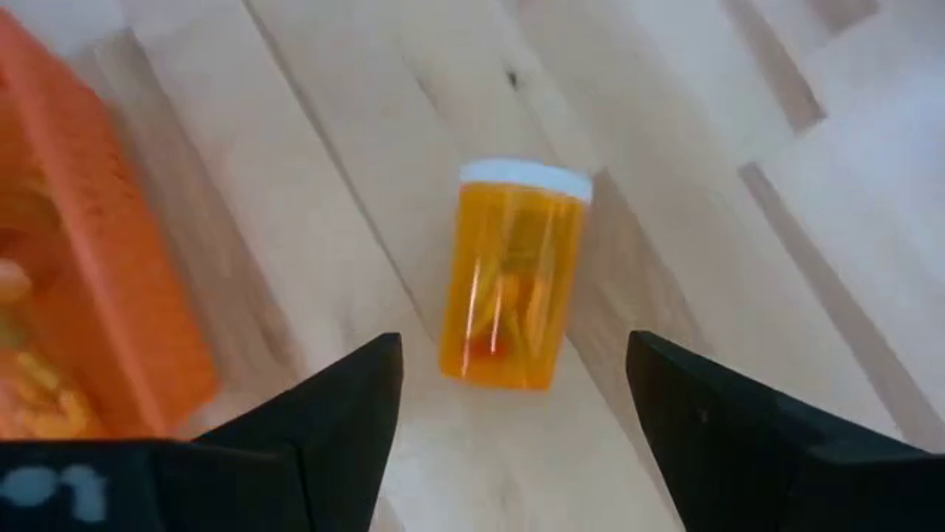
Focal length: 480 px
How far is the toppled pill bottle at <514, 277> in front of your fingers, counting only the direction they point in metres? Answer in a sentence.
Counting only the direction the gripper points, the toppled pill bottle at <514, 277> is ahead of the jaw tips by 0.046 m.

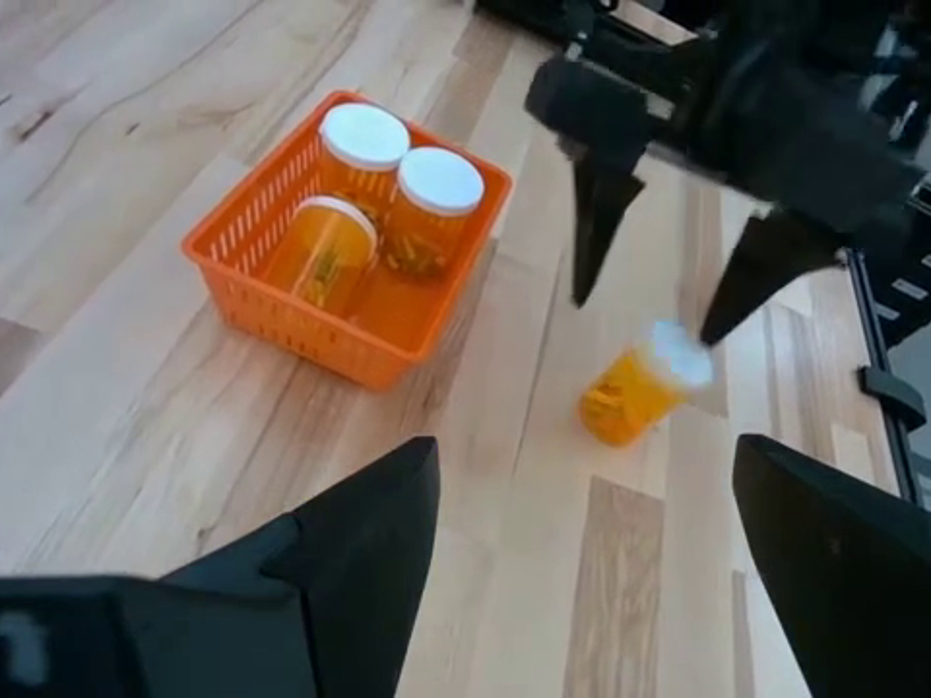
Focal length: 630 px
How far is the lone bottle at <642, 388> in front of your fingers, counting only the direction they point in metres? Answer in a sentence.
Counting only the direction the gripper points, the lone bottle at <642, 388> is ahead of the jaw tips by 0.201 m.

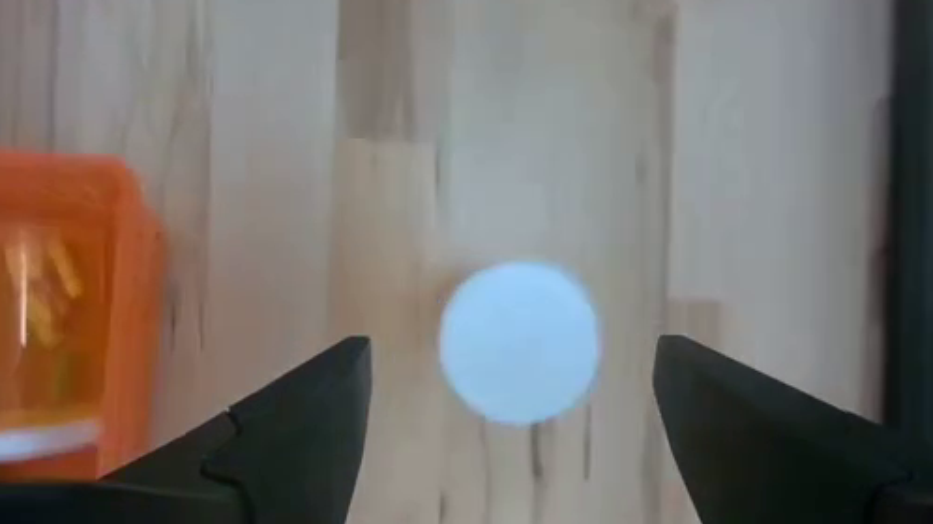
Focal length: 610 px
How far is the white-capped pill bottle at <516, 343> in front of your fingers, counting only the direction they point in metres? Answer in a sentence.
Counting only the direction the gripper points, the white-capped pill bottle at <516, 343> is ahead of the jaw tips by 0.051 m.

